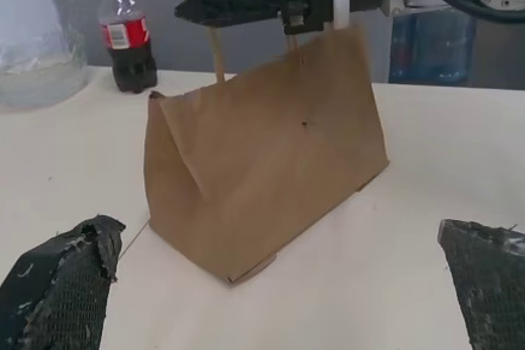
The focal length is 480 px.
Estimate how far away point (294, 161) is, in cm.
37.1
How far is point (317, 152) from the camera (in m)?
0.384
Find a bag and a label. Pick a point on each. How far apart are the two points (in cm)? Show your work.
Bag: at (254, 155), depth ≈ 34.7 cm
Label: at (127, 35), depth ≈ 60.4 cm
Offset across the image ≈ 23.2 cm
Depth offset = 60.4 - 34.7 = 25.7 cm
Total distance = √(offset across the image² + depth offset²) = √(23.2² + 25.7²) = 34.6 cm
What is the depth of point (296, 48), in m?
0.360
